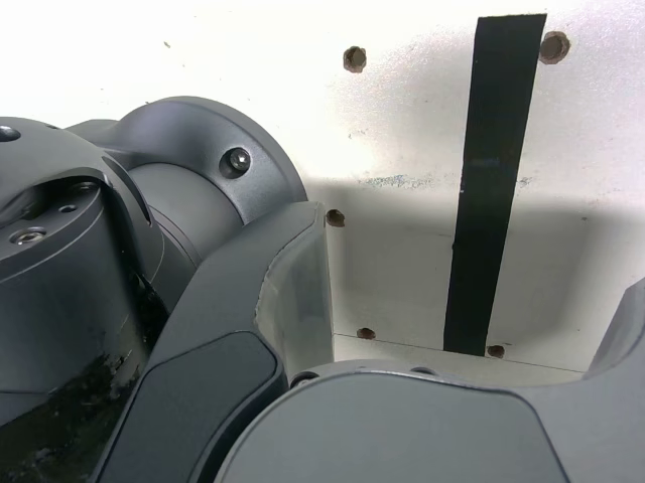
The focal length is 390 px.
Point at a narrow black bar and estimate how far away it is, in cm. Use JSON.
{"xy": [493, 180], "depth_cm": 15.1}
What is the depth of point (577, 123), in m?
0.133
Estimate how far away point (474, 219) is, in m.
0.161
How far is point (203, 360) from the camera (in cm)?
7.0
